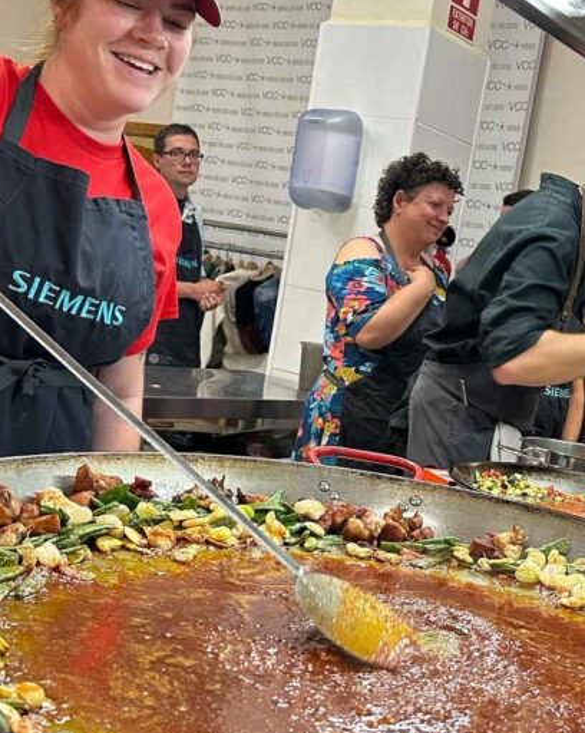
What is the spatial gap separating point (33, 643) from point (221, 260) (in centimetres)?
689

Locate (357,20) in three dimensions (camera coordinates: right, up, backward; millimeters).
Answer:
(362, 1891, -5922)

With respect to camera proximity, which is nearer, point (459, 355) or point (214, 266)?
point (459, 355)

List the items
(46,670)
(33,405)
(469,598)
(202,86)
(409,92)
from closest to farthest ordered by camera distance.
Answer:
(46,670) < (469,598) < (33,405) < (409,92) < (202,86)

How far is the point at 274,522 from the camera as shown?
163cm

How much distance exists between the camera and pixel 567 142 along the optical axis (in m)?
6.87

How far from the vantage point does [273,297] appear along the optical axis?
7.12m

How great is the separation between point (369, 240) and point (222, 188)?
4478 millimetres

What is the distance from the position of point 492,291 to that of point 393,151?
3101 mm

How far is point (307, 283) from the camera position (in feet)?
20.0

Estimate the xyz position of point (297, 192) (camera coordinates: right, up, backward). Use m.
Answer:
(0.03, 0.94, -5.90)

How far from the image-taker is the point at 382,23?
5802 millimetres

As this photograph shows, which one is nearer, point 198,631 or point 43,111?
point 198,631

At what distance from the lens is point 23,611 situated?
1240 mm

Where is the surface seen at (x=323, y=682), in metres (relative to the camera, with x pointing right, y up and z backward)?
(0.03, -0.32, -1.10)

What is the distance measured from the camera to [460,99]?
5951 millimetres

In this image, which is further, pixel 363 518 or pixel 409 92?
pixel 409 92

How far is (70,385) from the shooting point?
1.90 metres

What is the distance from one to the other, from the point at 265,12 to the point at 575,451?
6.17 m

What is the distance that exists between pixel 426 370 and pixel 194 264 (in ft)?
10.7

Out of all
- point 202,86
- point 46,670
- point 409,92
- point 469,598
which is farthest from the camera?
point 202,86

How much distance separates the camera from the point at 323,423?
388 cm

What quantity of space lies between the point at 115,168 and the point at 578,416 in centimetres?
216
